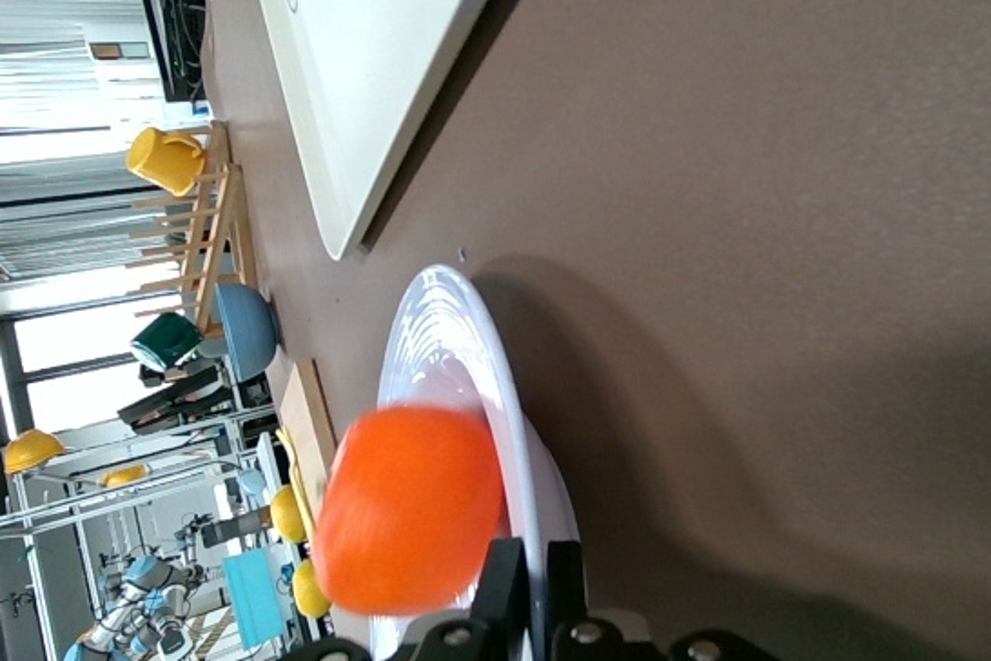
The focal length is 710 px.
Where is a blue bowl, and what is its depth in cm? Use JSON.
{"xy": [247, 316], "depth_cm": 88.2}
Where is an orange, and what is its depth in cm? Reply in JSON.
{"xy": [412, 503], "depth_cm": 19.5}
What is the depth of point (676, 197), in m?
0.151
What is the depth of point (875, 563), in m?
0.123
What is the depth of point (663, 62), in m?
0.145
